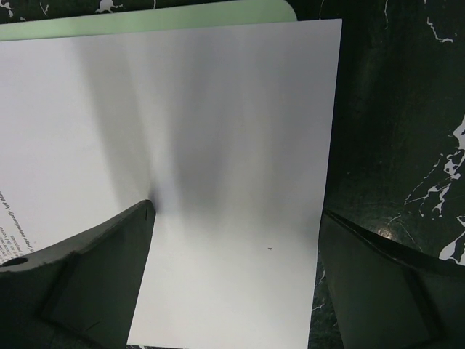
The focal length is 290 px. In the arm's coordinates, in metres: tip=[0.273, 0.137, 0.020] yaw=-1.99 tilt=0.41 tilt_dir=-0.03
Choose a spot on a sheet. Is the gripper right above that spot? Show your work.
Sheet: pixel (205, 123)
Spot straight below the gripper: (232, 211)
Gap right in the image: about -0.012 m
Gap up in the image: about 0.047 m
Image right, in the arm's axes = (cos(yaw), sin(yaw)) = (cos(-1.99), sin(-1.99)) = (-0.407, -0.913)
Image up, in the arm's axes = (-sin(yaw), cos(yaw)) = (0.913, -0.407)
Move = gap right * image right + gap up * image up = -0.012 * (-0.407, -0.913) + 0.047 * (0.913, -0.407) = (0.048, -0.008) m
New position = tip + move = (0.273, 0.137) + (0.048, -0.008) = (0.321, 0.129) m
Distance to move = sqrt(0.048^2 + (-0.008)^2) = 0.049 m
Lined up (within 0.02 m)? 0.049 >= 0.02, so no
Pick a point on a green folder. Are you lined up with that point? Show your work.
Green folder: pixel (134, 21)
Spot straight below the gripper: (232, 211)
Gap right in the image: about -0.041 m
Gap up in the image: about 0.089 m
Image right, in the arm's axes = (cos(yaw), sin(yaw)) = (cos(-1.99), sin(-1.99)) = (-0.407, -0.913)
Image up, in the arm's axes = (-sin(yaw), cos(yaw)) = (0.913, -0.407)
Move = gap right * image right + gap up * image up = -0.041 * (-0.407, -0.913) + 0.089 * (0.913, -0.407) = (0.098, 0.001) m
New position = tip + move = (0.273, 0.137) + (0.098, 0.001) = (0.371, 0.138) m
Distance to move = sqrt(0.098^2 + 0.001^2) = 0.098 m
Lined up (within 0.02 m)? 0.098 >= 0.02, so no
